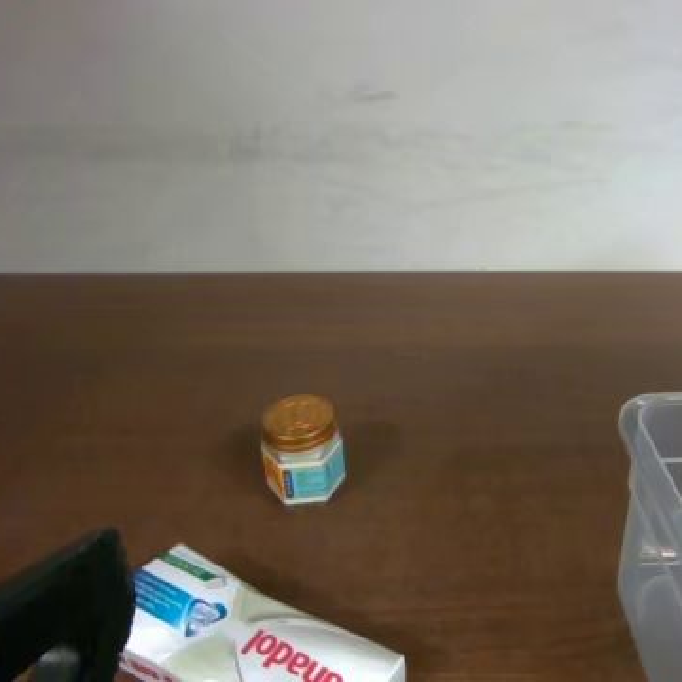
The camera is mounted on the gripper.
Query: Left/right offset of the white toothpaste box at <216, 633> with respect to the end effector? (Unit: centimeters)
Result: 8.3 cm left
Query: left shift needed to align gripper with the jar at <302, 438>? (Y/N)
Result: Y
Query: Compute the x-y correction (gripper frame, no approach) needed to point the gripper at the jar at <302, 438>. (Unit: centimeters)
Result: 6.8 cm left; 11.5 cm down
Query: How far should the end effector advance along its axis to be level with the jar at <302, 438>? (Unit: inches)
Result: 7.8 in
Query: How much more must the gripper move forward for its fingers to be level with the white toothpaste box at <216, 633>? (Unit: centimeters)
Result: 9.3 cm
